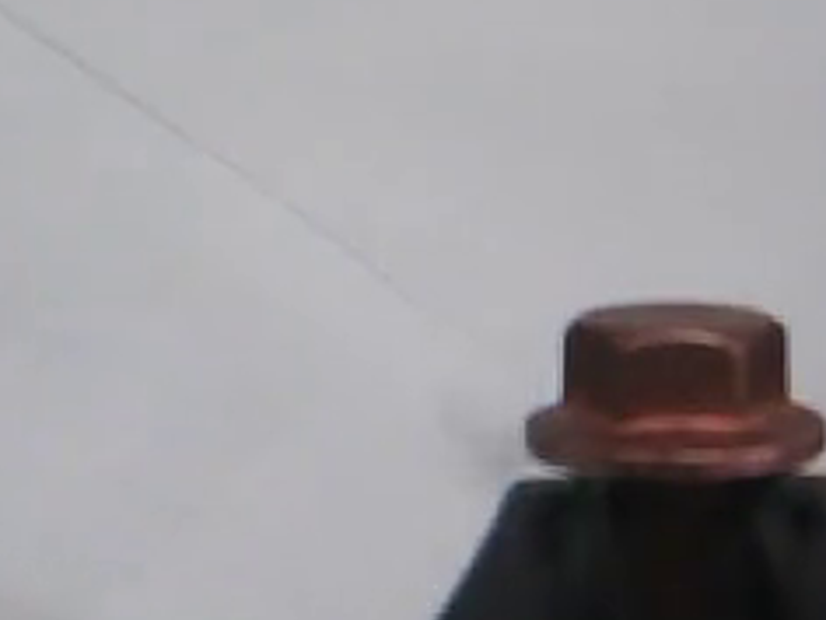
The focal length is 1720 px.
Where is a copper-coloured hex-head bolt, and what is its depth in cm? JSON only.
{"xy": [677, 387], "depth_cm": 10.9}
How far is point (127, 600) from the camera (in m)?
0.513
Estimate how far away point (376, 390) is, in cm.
69.2
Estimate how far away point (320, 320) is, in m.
0.708
